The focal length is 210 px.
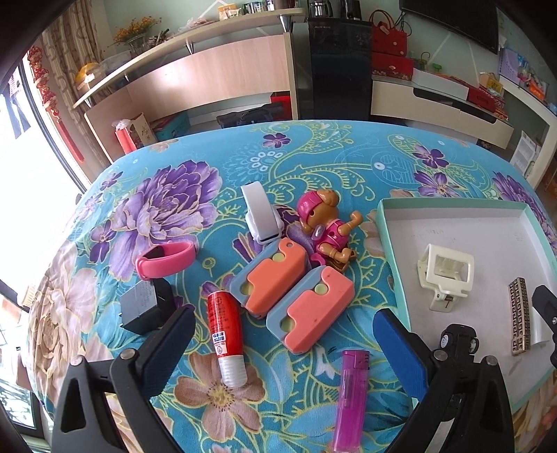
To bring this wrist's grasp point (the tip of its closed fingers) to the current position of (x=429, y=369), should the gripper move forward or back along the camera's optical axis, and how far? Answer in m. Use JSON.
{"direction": "back", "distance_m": 0.076}

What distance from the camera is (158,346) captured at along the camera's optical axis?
0.228 ft

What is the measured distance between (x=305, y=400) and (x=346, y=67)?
1.283 m

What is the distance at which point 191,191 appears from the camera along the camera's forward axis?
271 mm

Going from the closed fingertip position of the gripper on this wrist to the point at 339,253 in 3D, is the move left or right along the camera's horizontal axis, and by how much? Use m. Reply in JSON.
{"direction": "right", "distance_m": 0.046}

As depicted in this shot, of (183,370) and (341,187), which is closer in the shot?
(183,370)

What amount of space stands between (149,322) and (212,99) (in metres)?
1.488

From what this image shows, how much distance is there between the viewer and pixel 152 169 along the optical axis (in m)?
0.326

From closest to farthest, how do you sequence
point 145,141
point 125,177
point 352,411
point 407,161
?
point 352,411, point 407,161, point 125,177, point 145,141

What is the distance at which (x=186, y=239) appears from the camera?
222mm

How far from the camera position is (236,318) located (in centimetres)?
15.5

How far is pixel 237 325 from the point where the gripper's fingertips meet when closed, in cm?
4.7

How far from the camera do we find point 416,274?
0.167m

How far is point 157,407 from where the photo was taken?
0.397 feet

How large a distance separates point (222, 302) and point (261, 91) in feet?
4.604

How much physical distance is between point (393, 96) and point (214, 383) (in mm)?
1410

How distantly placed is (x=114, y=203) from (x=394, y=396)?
0.462 m

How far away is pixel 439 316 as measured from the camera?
0.141 meters

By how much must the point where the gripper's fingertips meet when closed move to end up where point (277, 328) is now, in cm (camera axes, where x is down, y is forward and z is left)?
(2.4, 1.5, 0.3)

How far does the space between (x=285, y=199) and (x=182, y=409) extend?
0.237m

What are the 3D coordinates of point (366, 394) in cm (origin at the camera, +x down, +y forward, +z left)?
(10.4, 11.6, -5.9)

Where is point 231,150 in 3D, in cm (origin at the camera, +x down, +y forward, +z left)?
(-15.0, 30.7, 8.1)

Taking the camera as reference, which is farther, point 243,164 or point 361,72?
point 361,72

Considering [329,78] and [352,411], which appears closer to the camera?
[352,411]

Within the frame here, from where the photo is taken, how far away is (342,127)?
310 mm

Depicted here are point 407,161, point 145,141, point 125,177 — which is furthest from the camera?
point 145,141

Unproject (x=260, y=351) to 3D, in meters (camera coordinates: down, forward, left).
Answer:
(0.082, 0.153, 0.017)
